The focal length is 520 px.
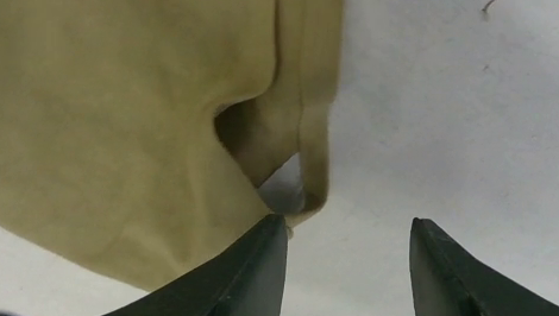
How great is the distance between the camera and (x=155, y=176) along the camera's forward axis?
0.165 meters

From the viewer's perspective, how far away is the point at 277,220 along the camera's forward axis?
13.6cm

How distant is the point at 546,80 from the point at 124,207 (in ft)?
0.451

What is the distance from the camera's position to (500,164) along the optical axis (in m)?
0.169

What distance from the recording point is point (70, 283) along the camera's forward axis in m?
0.208

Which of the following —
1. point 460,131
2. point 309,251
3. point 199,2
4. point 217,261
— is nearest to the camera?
point 217,261

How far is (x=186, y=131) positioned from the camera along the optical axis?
0.517 ft

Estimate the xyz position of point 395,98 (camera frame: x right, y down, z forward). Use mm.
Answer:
(36, -18, 155)

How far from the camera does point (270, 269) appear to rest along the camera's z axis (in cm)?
11.7

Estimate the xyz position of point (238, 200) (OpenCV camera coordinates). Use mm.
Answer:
(-12, 13, 158)

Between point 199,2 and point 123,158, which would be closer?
point 199,2

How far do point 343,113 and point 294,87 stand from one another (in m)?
0.018

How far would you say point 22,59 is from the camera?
14.7cm

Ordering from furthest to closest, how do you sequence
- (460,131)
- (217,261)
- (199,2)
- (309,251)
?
(309,251) > (460,131) > (199,2) > (217,261)

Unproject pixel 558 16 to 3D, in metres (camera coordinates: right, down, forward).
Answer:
(0.079, -0.041, 0.137)

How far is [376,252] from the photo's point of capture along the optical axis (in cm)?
19.7

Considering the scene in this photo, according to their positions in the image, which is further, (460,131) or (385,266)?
(385,266)

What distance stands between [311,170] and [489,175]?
0.205 feet

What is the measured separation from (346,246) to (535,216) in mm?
73

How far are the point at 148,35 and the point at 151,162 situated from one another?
0.040m

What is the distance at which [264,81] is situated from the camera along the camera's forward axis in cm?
14.8

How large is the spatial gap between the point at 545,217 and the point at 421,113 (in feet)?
0.237
